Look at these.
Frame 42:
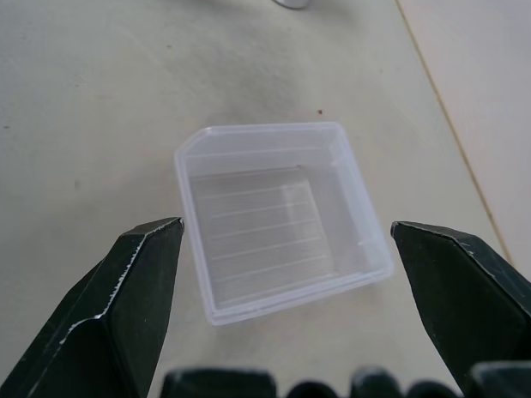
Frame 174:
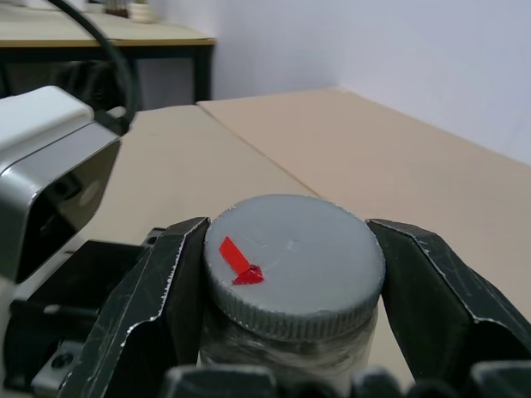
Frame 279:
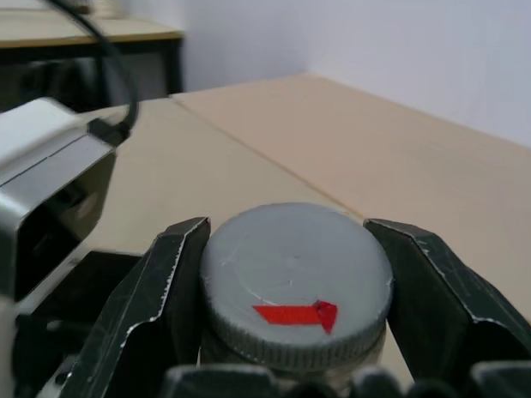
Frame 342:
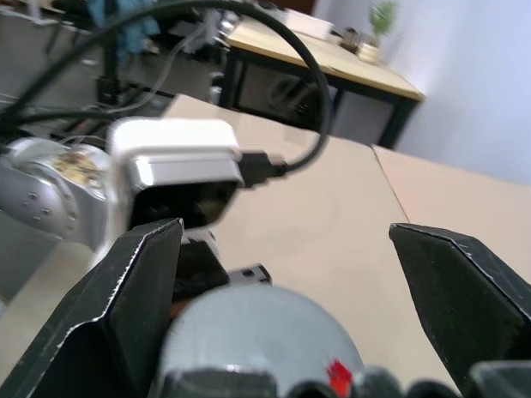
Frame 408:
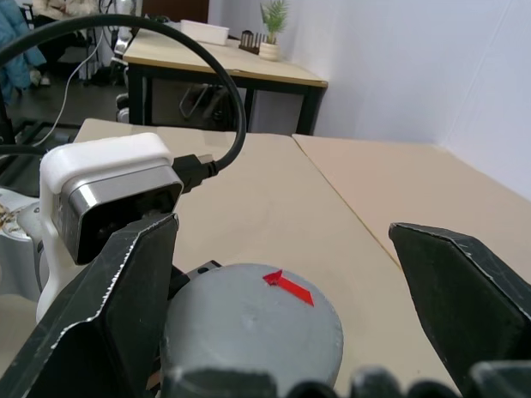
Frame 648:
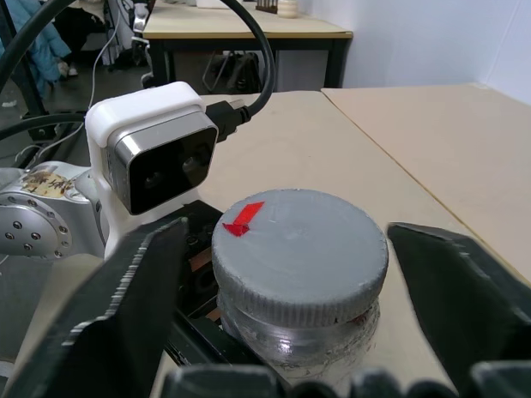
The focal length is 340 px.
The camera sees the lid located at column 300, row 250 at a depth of 9 cm.
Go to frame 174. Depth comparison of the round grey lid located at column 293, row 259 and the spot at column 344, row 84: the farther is the spot at column 344, row 84.
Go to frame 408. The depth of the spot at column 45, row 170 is 11 cm.
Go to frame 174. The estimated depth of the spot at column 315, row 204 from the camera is 10 cm.
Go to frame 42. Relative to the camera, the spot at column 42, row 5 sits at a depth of 24 cm.
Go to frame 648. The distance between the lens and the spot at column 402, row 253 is 9 cm.
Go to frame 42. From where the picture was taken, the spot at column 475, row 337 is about 7 cm away.
